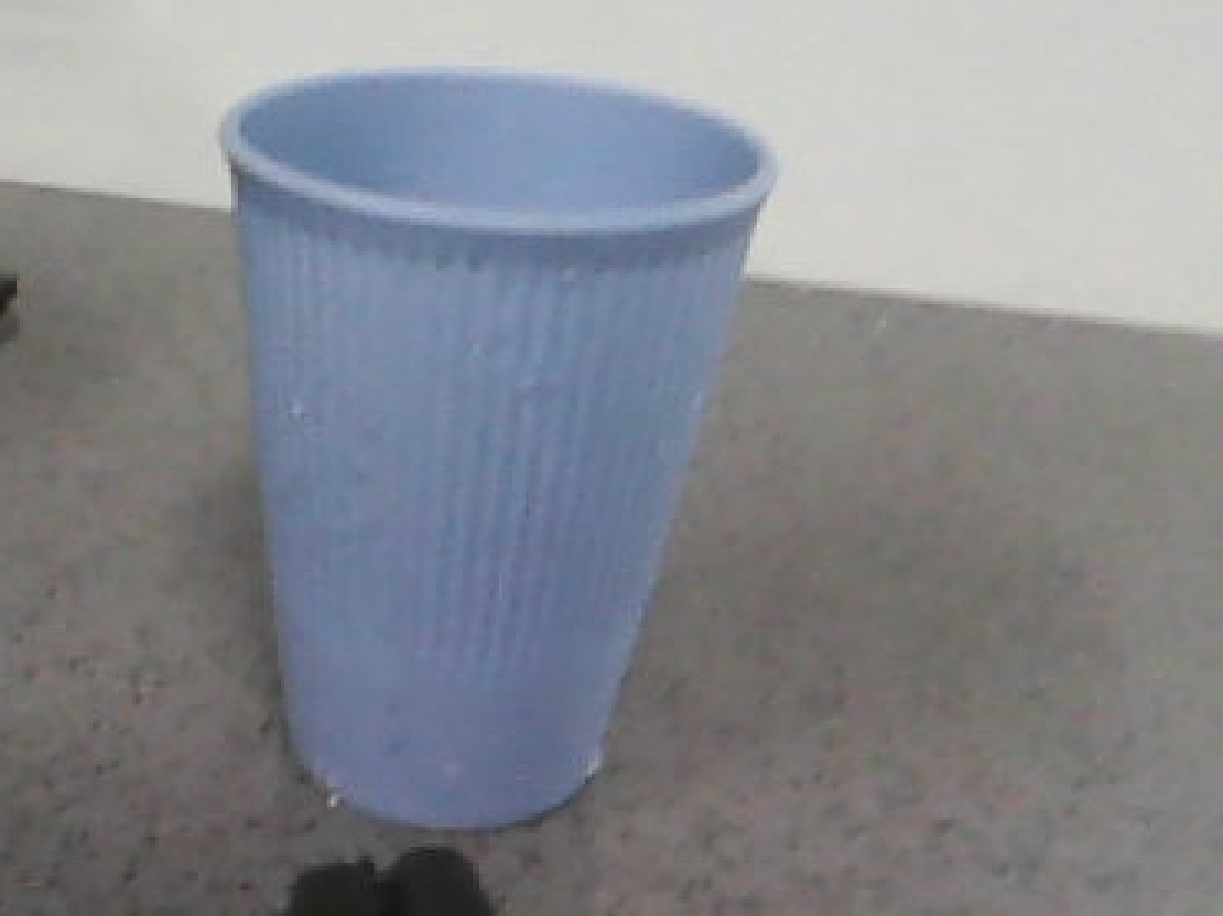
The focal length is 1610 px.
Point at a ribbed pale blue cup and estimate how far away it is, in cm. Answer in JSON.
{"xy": [490, 259], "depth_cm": 20.6}
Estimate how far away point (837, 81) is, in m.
0.495
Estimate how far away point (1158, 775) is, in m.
0.297
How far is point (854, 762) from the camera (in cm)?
29.4
